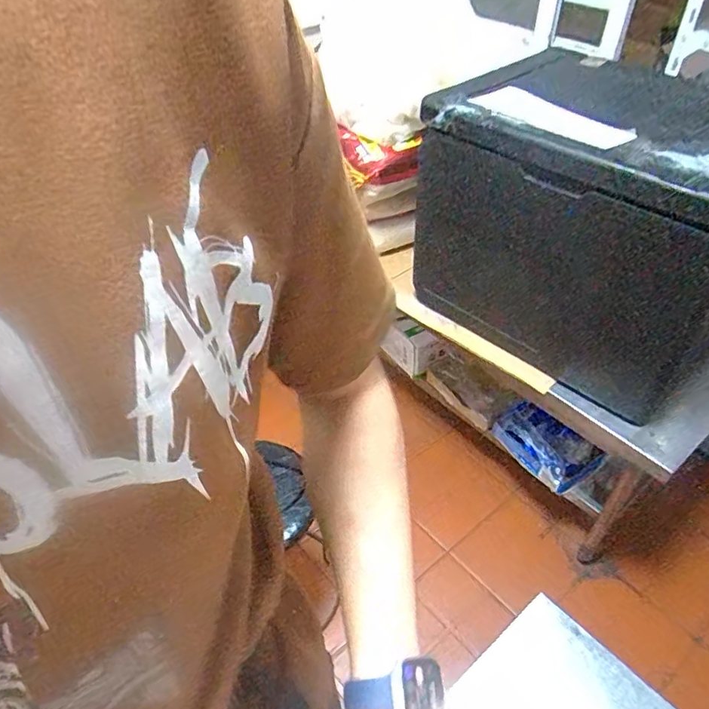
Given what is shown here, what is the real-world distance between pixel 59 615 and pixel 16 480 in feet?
0.20

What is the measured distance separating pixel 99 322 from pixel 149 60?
8.3cm

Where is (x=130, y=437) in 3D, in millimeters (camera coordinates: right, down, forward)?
(-76, 29, 186)

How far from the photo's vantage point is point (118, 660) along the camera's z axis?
0.691 ft

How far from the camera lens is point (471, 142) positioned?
1095 mm

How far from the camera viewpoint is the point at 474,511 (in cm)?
173.0

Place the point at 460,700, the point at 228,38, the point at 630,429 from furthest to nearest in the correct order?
the point at 630,429, the point at 460,700, the point at 228,38

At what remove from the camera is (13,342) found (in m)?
0.16

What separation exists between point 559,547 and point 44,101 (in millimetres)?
1659

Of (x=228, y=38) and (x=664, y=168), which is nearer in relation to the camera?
(x=228, y=38)

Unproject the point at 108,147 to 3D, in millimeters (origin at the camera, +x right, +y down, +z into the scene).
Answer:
(-73, -61, 175)

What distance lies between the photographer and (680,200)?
0.84m

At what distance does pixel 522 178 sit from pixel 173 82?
3.171 feet

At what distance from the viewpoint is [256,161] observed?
0.22m

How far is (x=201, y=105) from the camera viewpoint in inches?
7.86

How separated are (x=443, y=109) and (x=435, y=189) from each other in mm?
157

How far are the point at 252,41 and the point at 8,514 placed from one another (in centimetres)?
18.1

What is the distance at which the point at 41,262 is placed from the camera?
0.533 feet

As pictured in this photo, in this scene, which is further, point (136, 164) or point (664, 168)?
point (664, 168)

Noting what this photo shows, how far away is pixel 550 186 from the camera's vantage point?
1.00 m

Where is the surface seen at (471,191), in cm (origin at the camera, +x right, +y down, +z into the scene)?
(24.4, -32.4, 112.2)

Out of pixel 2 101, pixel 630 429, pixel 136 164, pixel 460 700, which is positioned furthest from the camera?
pixel 630 429
